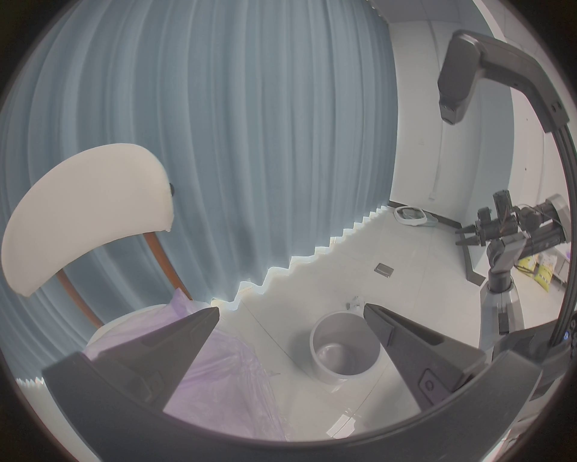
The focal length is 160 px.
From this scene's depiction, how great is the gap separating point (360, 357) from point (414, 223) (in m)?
1.660

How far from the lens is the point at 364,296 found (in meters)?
0.807

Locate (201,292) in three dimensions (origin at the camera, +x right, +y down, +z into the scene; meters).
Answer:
(-0.421, 0.295, 0.668)

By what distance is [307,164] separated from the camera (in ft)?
2.746

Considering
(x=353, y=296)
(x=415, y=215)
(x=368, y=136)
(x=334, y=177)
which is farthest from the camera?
(x=415, y=215)

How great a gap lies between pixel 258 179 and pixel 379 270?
0.971 m

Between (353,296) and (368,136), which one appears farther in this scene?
(368,136)

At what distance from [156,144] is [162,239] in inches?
13.04

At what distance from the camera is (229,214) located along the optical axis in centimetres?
70.0

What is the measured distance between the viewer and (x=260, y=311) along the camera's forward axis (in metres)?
0.767

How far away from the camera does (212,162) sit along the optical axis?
1.814 ft

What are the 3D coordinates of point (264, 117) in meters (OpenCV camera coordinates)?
(-0.107, -0.530, 0.621)

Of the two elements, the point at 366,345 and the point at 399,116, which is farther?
the point at 399,116

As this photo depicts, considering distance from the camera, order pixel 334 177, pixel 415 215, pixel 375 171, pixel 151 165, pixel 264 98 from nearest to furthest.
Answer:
pixel 151 165
pixel 264 98
pixel 334 177
pixel 375 171
pixel 415 215

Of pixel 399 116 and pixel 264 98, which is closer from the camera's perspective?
pixel 264 98

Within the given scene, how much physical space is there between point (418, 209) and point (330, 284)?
175.6cm

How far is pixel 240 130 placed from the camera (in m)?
0.508

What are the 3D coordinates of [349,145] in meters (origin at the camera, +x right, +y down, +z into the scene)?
(0.457, -0.638, 1.014)

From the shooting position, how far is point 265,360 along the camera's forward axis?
0.539 meters

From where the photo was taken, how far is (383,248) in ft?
3.933

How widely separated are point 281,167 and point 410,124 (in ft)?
6.719

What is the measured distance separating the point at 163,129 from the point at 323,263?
1140mm

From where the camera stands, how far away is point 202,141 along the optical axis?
0.468 m
